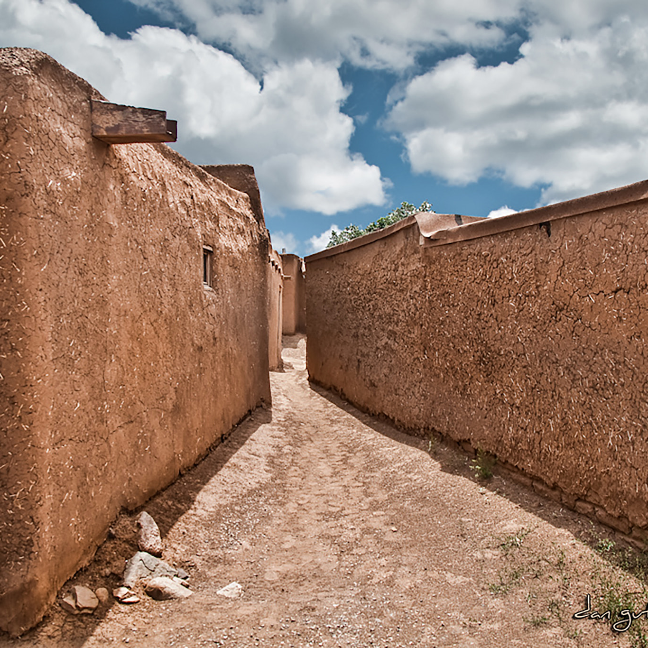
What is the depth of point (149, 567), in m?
3.629
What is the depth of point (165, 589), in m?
3.516
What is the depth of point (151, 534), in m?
3.854
